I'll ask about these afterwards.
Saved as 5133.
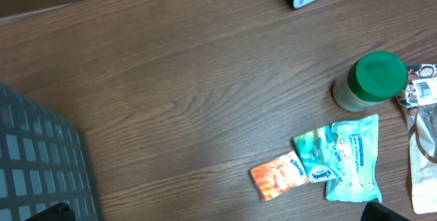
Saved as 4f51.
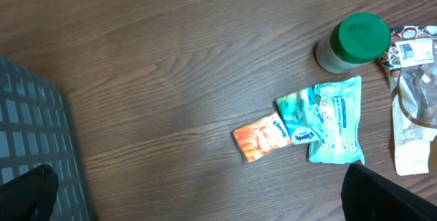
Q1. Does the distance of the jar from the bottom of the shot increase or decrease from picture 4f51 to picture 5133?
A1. decrease

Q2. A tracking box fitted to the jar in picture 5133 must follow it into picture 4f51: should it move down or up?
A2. up

